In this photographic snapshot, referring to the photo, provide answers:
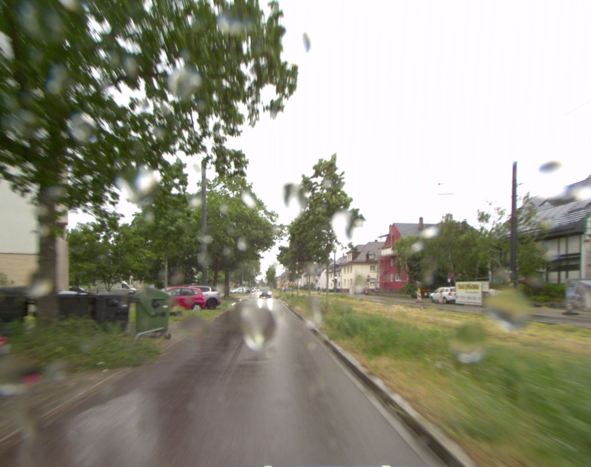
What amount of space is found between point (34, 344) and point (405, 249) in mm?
48939

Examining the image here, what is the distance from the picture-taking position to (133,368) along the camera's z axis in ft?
20.7

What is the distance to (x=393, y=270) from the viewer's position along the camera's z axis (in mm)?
61353

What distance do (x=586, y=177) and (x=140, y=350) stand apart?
42815 mm

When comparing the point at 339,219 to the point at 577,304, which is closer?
the point at 339,219

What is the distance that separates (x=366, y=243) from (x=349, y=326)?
240ft

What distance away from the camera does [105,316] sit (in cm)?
859

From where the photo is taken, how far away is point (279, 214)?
4189 cm

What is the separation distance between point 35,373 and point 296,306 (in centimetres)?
1748

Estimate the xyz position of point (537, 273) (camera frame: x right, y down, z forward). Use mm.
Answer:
(20779, 3706, 31825)

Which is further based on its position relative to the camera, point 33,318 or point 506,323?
point 506,323

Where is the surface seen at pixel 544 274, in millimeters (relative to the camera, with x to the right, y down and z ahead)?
(21410, 3816, 31892)

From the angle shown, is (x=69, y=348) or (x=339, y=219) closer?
(x=69, y=348)

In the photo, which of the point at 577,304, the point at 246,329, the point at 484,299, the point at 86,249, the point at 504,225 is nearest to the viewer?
the point at 246,329

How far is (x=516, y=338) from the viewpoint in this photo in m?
10.3

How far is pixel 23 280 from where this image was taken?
18077 mm

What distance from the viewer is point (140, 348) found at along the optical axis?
740 centimetres

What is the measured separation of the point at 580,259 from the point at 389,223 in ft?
117

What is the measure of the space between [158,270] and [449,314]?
94.8 feet

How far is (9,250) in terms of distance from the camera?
1794 cm

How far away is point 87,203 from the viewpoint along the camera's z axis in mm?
7772

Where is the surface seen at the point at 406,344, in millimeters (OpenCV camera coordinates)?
(2296, 2333, 7196)

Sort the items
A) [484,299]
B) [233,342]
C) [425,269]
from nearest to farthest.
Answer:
[233,342], [484,299], [425,269]
